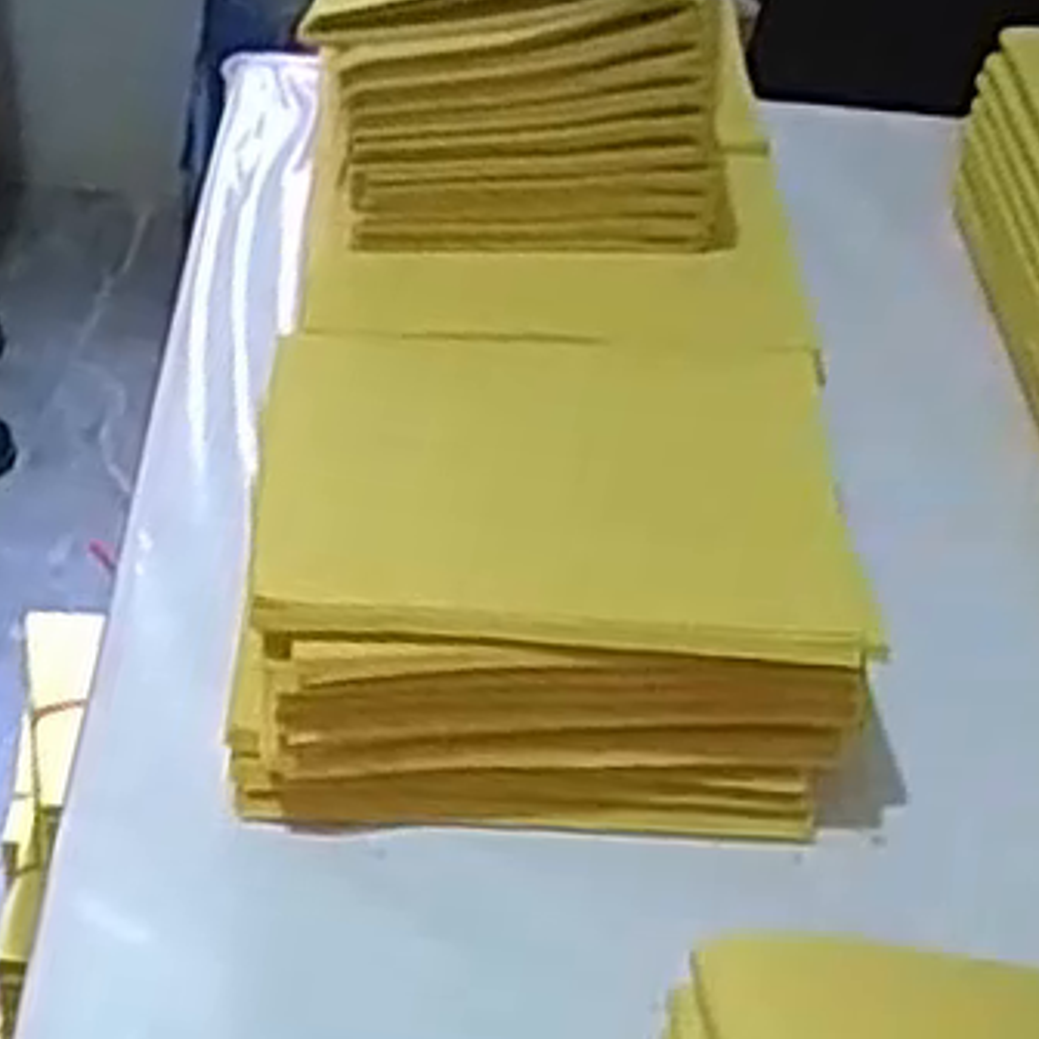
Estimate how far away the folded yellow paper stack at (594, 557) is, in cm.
57.1
